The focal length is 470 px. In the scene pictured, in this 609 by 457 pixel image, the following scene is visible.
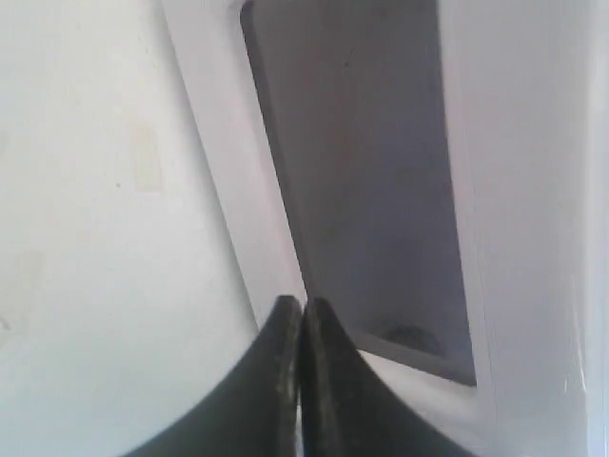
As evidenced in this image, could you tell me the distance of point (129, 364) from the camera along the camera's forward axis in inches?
12.55

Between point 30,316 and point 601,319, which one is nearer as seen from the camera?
point 601,319

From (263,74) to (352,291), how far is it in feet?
0.474

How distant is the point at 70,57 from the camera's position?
275 millimetres

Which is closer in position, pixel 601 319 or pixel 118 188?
pixel 601 319

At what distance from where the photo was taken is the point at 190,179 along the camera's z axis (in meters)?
0.342

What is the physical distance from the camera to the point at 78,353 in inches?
11.56

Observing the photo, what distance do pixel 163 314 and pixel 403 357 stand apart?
0.168 metres

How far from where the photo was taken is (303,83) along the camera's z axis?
10.16 inches

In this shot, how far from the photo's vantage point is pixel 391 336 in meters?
0.288

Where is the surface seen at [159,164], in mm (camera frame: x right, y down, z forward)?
(-99, -31, 322)

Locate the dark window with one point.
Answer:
(362, 171)

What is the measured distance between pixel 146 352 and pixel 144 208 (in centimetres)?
10.0

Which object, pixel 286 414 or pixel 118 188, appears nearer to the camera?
pixel 286 414

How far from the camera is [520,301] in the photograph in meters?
0.206

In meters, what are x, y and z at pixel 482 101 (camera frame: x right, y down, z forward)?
(0.066, -0.040, 0.173)

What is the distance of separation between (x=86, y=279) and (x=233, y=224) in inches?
4.03

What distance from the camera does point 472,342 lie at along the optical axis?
0.231m
